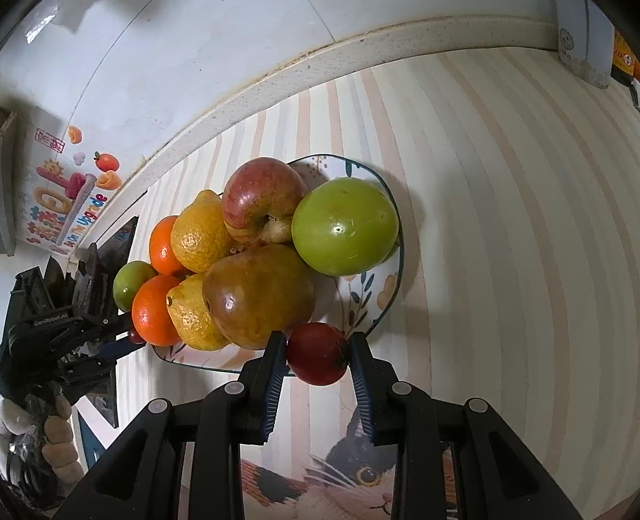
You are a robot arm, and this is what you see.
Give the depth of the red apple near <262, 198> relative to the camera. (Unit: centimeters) It's roughly 15.1 cm from the lens.
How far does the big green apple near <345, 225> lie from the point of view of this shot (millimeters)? 120 mm.
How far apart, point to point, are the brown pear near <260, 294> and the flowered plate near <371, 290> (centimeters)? approx 6.5 cm
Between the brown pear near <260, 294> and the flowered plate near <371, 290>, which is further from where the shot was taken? The farther one is the flowered plate.
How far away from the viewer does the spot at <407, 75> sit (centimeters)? 21.8 cm from the camera.
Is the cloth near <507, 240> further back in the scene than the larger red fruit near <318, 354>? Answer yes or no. Yes.
